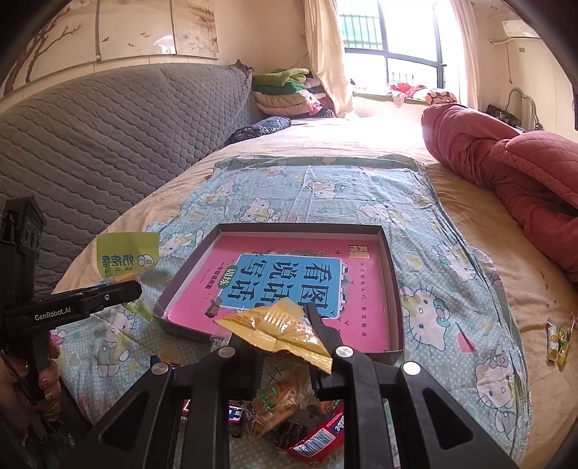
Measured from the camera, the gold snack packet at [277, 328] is 84 mm away.
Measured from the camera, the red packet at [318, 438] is 131 mm away.
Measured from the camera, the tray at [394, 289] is 249 mm away.
